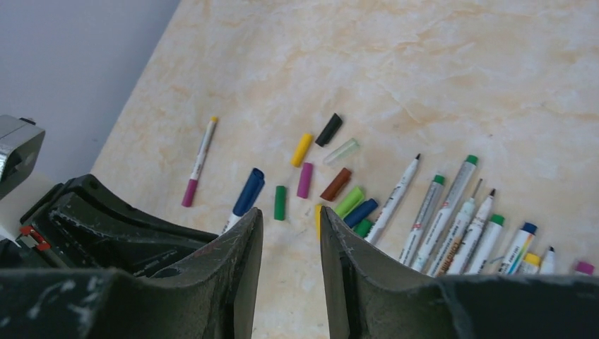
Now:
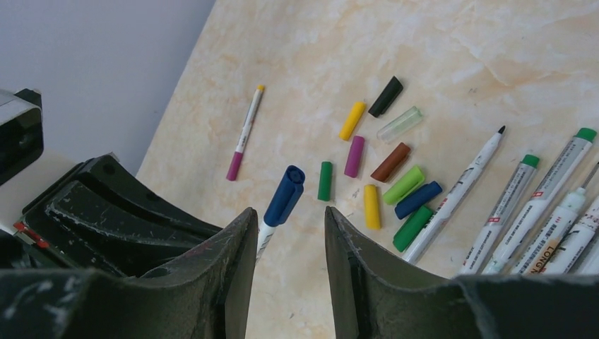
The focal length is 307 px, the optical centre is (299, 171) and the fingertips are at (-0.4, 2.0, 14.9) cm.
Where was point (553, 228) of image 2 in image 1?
[456, 229]
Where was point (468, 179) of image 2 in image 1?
[397, 195]
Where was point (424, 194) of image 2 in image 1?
[364, 209]
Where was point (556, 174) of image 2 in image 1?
[456, 189]
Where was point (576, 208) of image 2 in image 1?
[469, 213]
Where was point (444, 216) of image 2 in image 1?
[381, 226]
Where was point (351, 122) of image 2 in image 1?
[300, 151]
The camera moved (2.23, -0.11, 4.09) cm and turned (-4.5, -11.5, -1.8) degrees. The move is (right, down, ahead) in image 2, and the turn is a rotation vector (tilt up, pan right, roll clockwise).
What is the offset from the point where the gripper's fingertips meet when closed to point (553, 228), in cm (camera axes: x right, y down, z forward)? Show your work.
In image 1: (456, 229)
Lens distortion: small, but there's too little parallax to triangulate reliably
Depth by eye ≈ 19.0 cm
Right of the camera ≈ 16.0 cm
Down from the camera ≈ 3.6 cm
From the fingertips = (right, down, depth) − fingertips = (16.0, 3.6, 19.0) − (-0.4, 2.0, 14.9) = (16.4, 1.6, 4.1) cm
Between the fingers? no
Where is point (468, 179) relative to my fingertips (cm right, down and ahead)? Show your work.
In image 1: (397, 195)
Lens distortion: small
Without the rotation = (397, 195) rotated by (4.5, 11.5, 1.8) degrees = (470, 176)
Disparity in y = 176 − 179 = -3 px, too small to triangulate
Depth by eye ≈ 23.0 cm
Right of the camera = (x − centre x) × depth ÷ focal length = (468 − 299) × 23.0 ÷ 307 = 12.7 cm
Down from the camera = (y − centre y) × depth ÷ focal length = (179 − 171) × 23.0 ÷ 307 = 0.6 cm
From the fingertips = (right, down, depth) − fingertips = (12.7, 0.6, 23.0) − (-0.4, 2.0, 14.9) = (13.1, -1.4, 8.1) cm
Between the fingers? no
